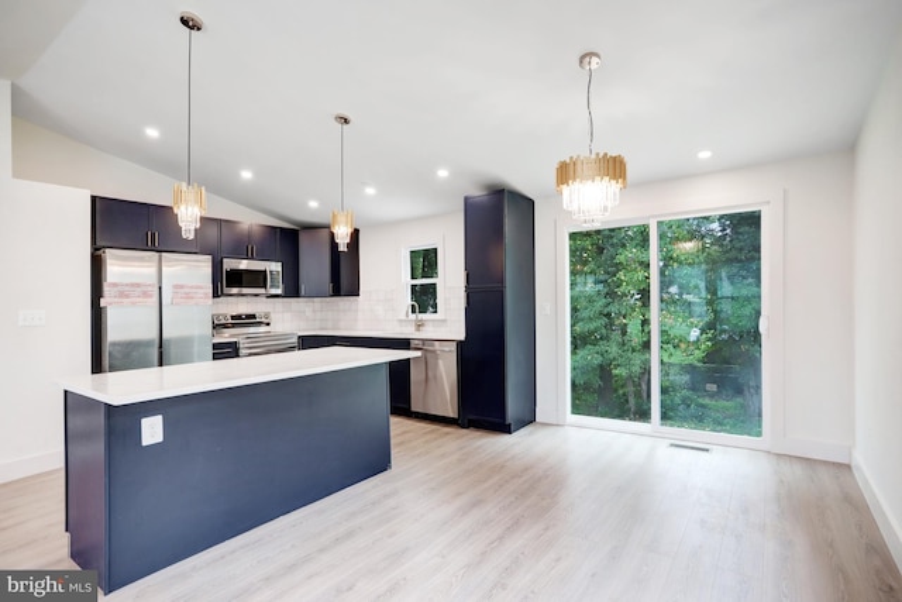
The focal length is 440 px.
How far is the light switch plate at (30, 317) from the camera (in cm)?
342.4
